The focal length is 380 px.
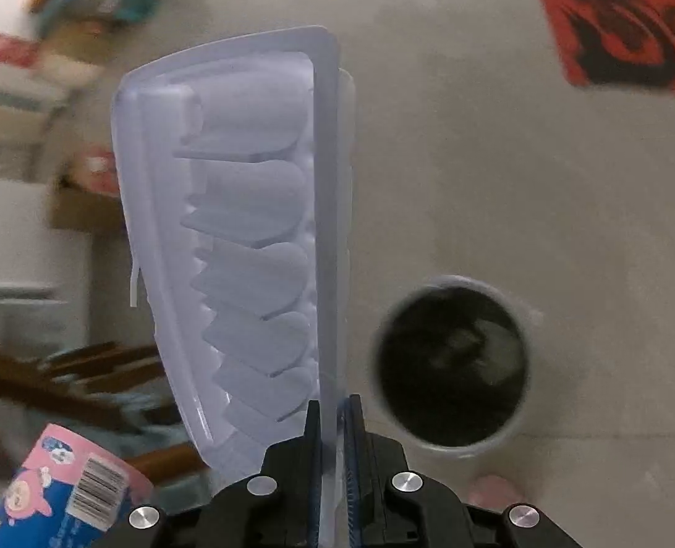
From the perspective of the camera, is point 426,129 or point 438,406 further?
point 426,129

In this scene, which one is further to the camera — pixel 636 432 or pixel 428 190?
pixel 428 190

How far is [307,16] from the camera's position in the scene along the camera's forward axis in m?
1.016

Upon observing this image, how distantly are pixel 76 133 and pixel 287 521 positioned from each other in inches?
115.04

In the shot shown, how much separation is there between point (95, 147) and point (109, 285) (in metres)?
0.572

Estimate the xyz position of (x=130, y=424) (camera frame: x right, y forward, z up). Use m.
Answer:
(-0.349, 0.528, -0.244)

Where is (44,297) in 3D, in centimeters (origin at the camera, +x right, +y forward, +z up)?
(-117.9, 119.3, -5.7)

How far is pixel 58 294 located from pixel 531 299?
5.355 ft

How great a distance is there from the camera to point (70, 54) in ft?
5.976

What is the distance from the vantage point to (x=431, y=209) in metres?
0.748

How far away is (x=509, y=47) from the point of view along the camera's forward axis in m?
0.679

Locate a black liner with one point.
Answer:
[452, 366]

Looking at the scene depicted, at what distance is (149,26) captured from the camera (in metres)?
1.741

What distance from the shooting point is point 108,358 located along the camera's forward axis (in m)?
1.003

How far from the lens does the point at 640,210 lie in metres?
0.522

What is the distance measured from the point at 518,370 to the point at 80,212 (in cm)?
145.5

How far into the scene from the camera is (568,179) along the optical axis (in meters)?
0.603

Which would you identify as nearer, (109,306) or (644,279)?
(644,279)

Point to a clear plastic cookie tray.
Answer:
(242, 236)
